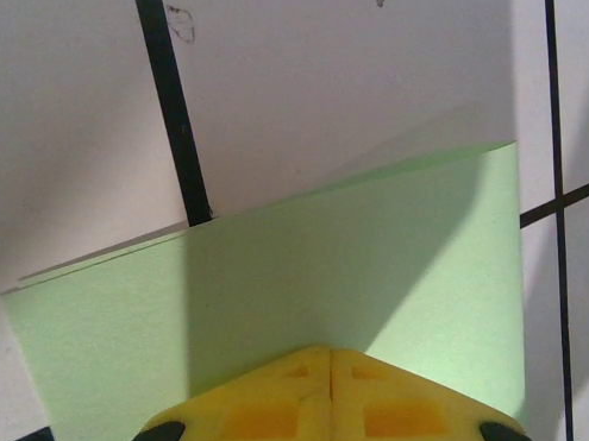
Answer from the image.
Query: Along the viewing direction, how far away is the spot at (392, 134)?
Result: Roughly 95 millimetres from the viewpoint.
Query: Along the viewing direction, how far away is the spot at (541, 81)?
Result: Roughly 116 millimetres from the viewpoint.
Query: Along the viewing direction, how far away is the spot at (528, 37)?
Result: Roughly 111 millimetres from the viewpoint.
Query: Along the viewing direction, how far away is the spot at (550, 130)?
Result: Roughly 121 millimetres from the viewpoint.
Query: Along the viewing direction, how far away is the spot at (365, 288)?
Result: Roughly 96 millimetres from the viewpoint.
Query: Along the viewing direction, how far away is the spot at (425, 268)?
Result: Roughly 103 millimetres from the viewpoint.
